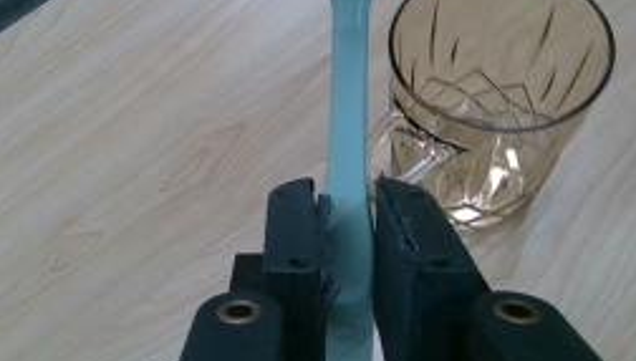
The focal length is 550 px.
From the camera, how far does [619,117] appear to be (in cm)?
29.3

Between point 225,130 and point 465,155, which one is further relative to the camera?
point 225,130

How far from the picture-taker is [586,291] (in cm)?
25.2

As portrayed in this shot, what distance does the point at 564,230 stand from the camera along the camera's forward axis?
0.875 ft

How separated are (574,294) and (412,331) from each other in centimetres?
20.3

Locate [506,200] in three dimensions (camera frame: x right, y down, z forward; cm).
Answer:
(7.9, 0.9, 23.6)

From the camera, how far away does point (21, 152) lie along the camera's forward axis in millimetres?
323

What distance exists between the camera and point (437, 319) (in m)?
0.08

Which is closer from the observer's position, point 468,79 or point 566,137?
point 566,137

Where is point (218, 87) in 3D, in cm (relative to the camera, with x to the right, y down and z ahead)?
(-6.1, -5.6, 33.1)

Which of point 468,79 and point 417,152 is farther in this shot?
point 468,79

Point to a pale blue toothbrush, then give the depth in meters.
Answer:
(341,145), 0.096 meters

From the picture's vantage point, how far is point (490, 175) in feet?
0.69

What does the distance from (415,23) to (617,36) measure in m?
0.16

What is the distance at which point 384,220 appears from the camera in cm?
9.6

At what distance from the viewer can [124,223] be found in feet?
0.96

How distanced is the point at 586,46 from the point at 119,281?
0.24m

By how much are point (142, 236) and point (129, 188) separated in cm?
3.2
